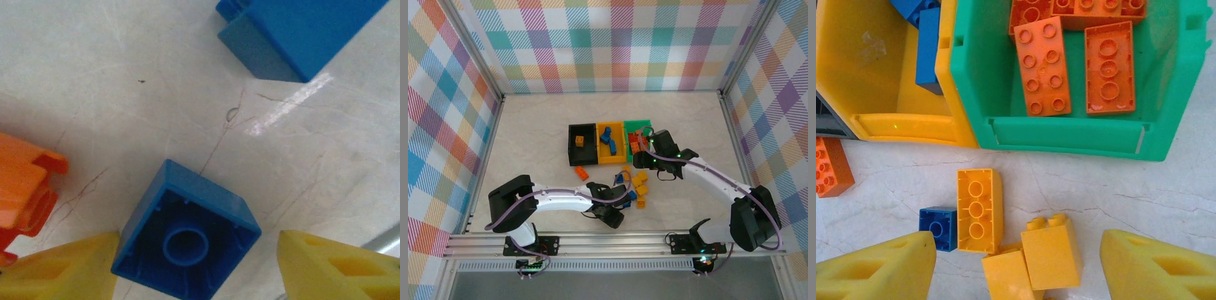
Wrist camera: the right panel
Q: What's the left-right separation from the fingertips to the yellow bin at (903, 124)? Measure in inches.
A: left: 3.5
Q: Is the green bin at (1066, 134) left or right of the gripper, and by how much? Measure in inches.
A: right: 1.2
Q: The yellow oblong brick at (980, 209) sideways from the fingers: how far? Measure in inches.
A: left: 1.1
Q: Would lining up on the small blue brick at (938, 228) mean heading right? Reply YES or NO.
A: NO
